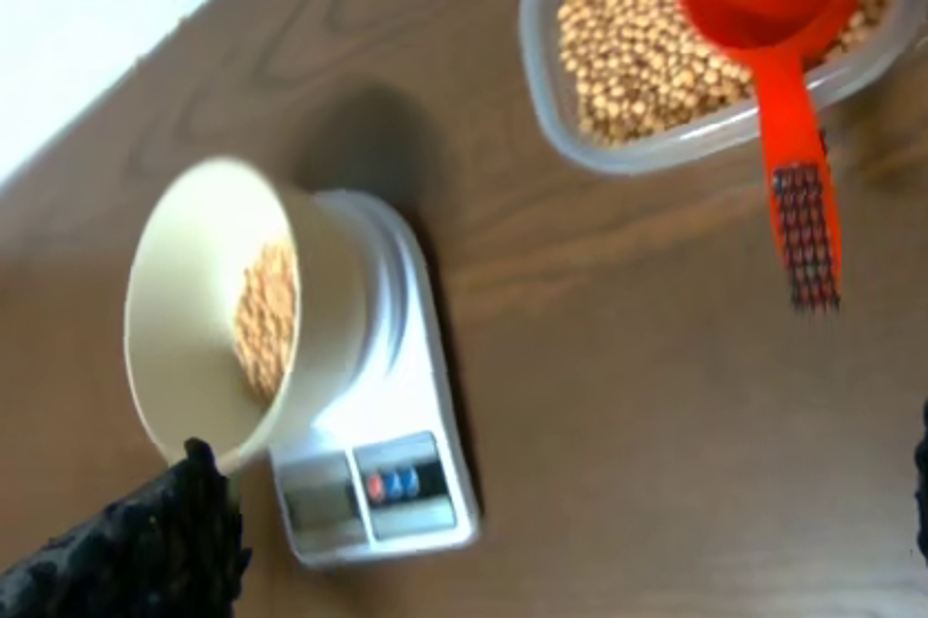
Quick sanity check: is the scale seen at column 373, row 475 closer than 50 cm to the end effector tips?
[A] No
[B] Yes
B
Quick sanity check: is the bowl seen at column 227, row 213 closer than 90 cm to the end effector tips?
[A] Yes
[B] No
A
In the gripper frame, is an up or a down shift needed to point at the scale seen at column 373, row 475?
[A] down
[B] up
A
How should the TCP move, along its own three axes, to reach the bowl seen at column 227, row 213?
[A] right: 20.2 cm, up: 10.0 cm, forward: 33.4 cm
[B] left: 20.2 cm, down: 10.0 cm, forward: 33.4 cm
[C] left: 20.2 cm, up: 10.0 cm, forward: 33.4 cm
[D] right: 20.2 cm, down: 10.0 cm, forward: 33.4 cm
B
